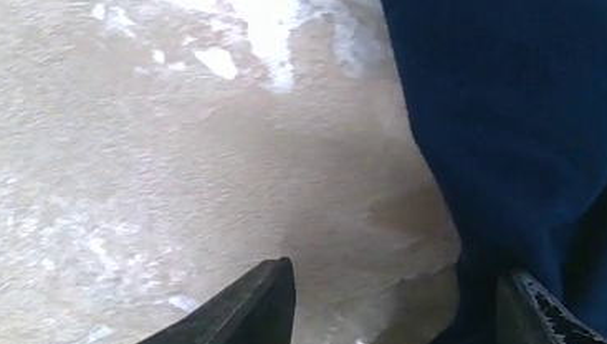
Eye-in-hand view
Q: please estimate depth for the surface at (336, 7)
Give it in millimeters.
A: 144 millimeters.
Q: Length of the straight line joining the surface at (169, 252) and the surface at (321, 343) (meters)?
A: 0.039 meters.
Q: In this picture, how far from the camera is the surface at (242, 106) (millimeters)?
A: 150 millimeters.
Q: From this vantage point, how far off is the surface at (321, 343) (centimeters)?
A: 16.2 centimeters.
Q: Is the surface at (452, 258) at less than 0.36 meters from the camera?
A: Yep.
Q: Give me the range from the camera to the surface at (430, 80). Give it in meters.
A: 0.144 meters.
